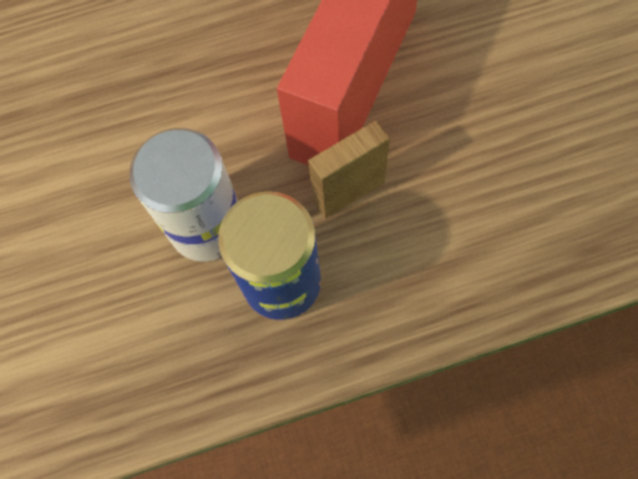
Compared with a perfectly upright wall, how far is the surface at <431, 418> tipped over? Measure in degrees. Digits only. 90
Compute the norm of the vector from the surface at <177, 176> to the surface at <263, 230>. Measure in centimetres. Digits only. 7.4
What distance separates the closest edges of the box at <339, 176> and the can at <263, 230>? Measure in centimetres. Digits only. 3.4
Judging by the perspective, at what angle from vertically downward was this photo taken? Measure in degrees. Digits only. 19
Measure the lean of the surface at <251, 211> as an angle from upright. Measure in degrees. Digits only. 90
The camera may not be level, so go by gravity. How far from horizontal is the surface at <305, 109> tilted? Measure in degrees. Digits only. 90
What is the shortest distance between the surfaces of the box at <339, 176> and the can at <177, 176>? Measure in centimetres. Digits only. 6.2
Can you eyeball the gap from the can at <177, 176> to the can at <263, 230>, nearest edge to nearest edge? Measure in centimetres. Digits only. 1.7
